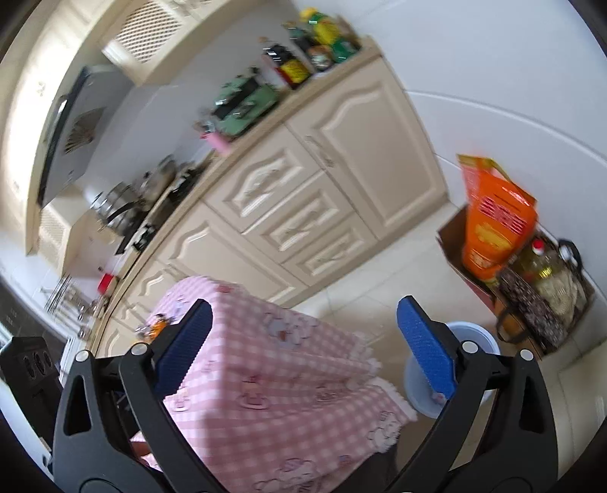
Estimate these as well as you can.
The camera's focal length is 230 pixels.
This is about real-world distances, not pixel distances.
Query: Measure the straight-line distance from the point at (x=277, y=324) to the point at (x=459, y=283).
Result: 0.744 m
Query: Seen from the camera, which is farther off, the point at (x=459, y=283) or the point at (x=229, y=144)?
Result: the point at (x=229, y=144)
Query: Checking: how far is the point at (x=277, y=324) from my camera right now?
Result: 0.377 m
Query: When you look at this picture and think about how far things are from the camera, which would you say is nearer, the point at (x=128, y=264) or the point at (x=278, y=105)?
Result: the point at (x=278, y=105)
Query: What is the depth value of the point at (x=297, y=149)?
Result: 0.761 m
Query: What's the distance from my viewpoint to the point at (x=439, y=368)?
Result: 0.065 m
